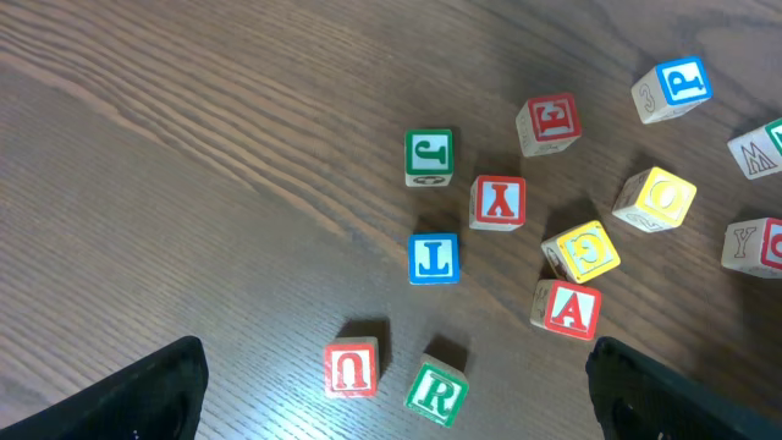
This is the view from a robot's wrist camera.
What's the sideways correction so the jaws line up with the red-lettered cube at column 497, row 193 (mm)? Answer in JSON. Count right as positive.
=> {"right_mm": 65}
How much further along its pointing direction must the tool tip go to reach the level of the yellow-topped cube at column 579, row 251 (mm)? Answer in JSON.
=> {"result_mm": 136}
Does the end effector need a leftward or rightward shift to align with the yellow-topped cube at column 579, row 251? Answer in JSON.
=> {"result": "right"}
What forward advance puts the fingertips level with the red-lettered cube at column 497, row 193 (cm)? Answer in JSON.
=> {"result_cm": 16}
